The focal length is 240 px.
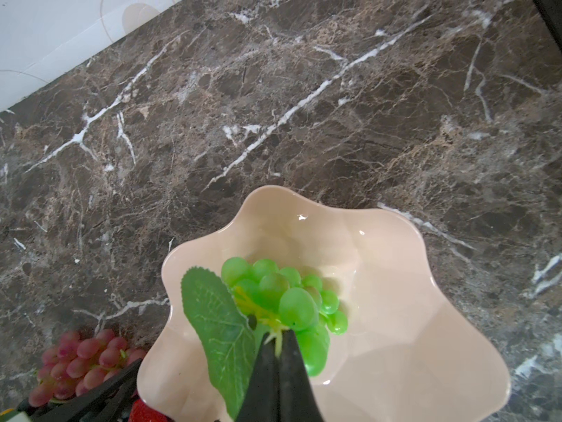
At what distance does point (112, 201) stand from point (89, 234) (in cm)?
5.1

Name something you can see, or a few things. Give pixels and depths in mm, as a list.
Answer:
- pale pink fruit bowl (417, 329): 179 mm

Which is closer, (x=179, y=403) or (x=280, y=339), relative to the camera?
(x=280, y=339)

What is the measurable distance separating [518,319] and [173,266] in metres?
0.284

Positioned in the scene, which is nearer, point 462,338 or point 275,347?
point 275,347

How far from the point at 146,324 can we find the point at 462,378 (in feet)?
0.970

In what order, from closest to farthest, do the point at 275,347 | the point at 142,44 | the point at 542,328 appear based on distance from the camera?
1. the point at 275,347
2. the point at 542,328
3. the point at 142,44

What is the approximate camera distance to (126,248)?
28.2 cm

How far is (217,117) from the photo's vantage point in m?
0.267

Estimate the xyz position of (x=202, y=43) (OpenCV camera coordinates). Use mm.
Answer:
(-93, -186, 278)

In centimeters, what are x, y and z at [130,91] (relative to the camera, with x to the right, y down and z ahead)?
(-19.1, -14.1, 29.7)

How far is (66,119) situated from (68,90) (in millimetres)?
38

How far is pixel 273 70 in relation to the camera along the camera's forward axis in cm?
25.6

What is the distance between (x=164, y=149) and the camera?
280mm

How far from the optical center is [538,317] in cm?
19.0

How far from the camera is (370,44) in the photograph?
23.5 cm

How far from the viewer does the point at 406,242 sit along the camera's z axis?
158mm

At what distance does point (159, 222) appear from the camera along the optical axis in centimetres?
27.5
